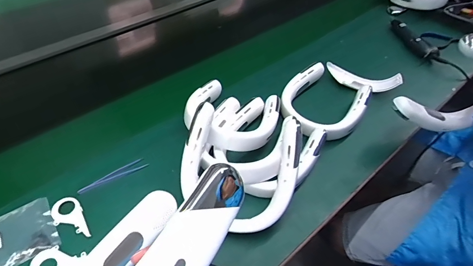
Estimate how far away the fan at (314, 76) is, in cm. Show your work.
Edge pixels: (285, 85), (358, 122)
True size ≈ 18.9 cm
Size in the image = √((358 − 285)² + (122 − 85)²) = 82 px
Focal length ≈ 310 px
Distance from the camera = focal length × true size / size in the image = 310 × 18.9 / 82 = 71.5 cm
